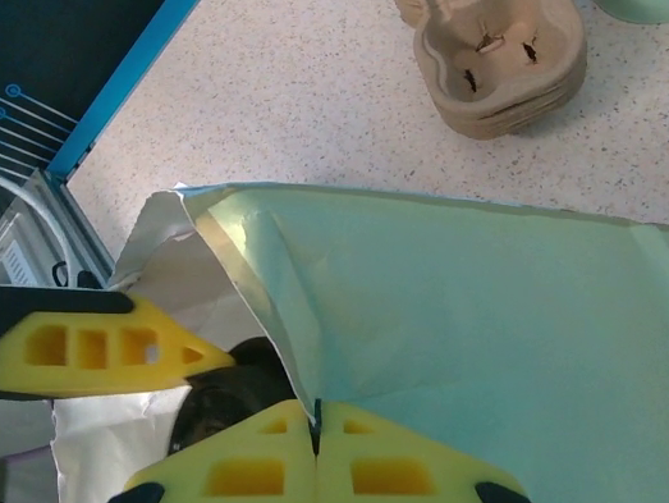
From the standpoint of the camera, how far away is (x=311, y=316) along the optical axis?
104mm

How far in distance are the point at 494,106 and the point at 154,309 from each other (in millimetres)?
280

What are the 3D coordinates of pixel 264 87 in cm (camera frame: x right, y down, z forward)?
(-7.8, -18.1, 54.7)

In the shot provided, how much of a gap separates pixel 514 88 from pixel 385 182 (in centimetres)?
14.9

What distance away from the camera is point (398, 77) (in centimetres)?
47.4

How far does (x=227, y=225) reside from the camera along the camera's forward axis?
9.9cm

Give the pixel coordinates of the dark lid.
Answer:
(225,402)

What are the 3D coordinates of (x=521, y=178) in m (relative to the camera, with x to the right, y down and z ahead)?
(0.149, -0.058, 0.405)

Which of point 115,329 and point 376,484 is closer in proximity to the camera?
point 376,484

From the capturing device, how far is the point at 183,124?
23.25 inches

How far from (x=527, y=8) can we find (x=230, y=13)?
0.369 meters

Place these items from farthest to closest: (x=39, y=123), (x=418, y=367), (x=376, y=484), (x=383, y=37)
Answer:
(x=39, y=123) → (x=383, y=37) → (x=418, y=367) → (x=376, y=484)

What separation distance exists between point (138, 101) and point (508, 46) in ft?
1.524

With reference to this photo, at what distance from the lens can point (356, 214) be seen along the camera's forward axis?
0.408ft

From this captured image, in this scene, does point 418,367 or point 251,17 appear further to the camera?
point 251,17

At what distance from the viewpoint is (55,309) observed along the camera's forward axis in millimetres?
127

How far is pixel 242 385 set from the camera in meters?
0.136

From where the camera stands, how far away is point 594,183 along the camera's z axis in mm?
380
